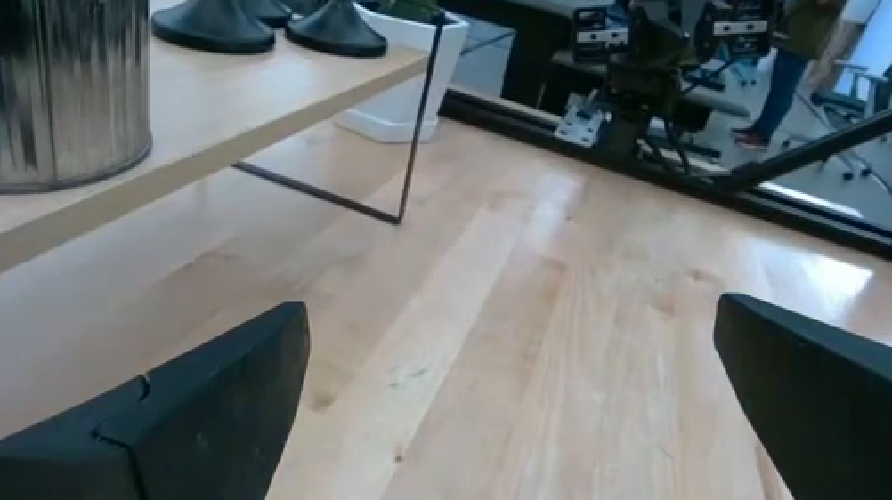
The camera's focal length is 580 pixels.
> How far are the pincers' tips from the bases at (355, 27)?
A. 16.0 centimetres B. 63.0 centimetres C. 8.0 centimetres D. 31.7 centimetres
D
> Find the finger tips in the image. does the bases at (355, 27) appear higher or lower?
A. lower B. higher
B
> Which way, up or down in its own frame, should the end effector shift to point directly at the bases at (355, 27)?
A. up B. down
A
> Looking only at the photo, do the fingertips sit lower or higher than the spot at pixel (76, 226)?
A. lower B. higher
A
